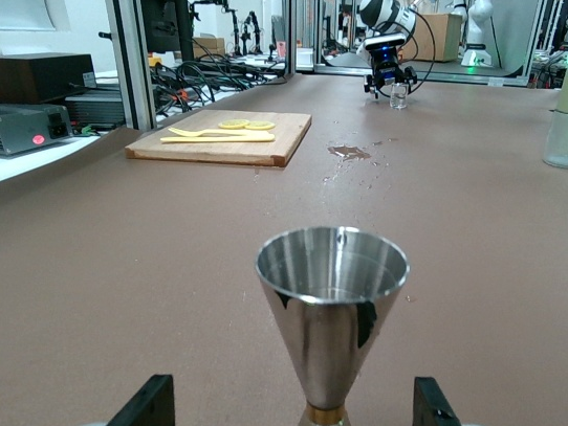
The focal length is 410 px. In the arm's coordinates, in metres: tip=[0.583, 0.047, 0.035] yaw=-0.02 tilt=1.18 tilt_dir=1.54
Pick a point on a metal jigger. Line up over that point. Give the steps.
Metal jigger: pixel (332, 281)
Spot straight below the gripper: (295, 383)
Gap right in the image ≈ 0.014 m
Gap up in the image ≈ 0.003 m
Image right, in the arm's axes = (cos(yaw), sin(yaw)) = (cos(-0.02), sin(-0.02)) = (1.000, -0.020)
Image up, in the arm's axes = (-sin(yaw), cos(yaw)) = (0.020, 1.000)
Move = gap right × image right + gap up × image up = 0.014 × (1.000, -0.020) + 0.003 × (0.020, 1.000) = (0.014, 0.003) m
Goal = tip + move = (0.583, 0.047) + (0.014, 0.003) = (0.597, 0.050) m
Length of the move = √(0.014² + 0.003²) = 0.014 m
Already lined up (within 0.02 m)? 0.014 < 0.02, so yes
